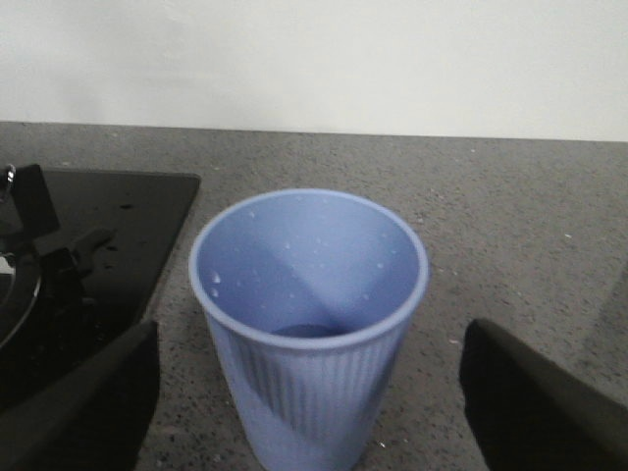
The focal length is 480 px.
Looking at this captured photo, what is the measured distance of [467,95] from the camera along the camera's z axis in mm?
465

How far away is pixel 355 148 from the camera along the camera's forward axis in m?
0.469

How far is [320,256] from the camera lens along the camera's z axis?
22.1cm

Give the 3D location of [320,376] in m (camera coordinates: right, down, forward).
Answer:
(0.003, 0.049, 0.155)

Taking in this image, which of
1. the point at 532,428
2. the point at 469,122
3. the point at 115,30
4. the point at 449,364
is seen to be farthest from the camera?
the point at 469,122

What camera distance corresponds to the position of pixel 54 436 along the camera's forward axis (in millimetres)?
87

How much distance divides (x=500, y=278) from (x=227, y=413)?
0.206 meters

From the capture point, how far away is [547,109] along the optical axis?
474 mm

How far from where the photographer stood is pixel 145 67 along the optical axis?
17.44 inches

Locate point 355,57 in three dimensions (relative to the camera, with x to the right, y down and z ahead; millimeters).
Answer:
(41, -151, 440)

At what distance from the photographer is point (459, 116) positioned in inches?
18.80

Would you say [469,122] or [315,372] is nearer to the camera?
[315,372]

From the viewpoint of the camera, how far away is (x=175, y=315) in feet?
0.967

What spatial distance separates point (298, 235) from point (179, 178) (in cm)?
22.8

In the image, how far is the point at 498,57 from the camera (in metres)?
0.443

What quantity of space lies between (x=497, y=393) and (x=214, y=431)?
175 millimetres

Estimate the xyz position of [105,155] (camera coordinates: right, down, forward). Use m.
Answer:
(-0.187, -0.062, 0.442)

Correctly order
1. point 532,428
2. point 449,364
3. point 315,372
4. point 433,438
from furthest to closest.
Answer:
point 449,364 > point 433,438 > point 315,372 > point 532,428

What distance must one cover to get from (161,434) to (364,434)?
10.0 centimetres

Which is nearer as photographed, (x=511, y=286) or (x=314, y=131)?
(x=511, y=286)

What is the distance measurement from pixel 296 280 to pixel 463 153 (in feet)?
1.006

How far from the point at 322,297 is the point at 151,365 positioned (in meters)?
0.117

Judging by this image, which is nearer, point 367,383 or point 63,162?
point 367,383
